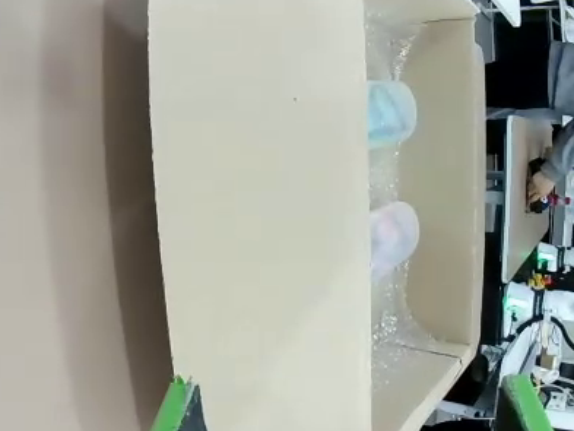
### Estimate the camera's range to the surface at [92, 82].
0.263 metres

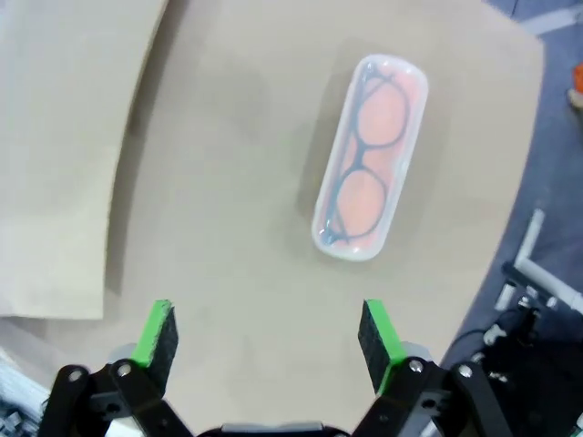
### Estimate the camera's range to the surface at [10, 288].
0.206 metres

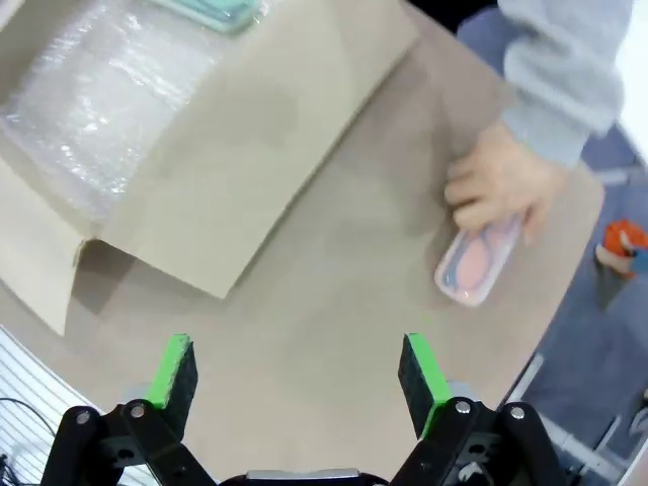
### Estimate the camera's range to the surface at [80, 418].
0.079 metres

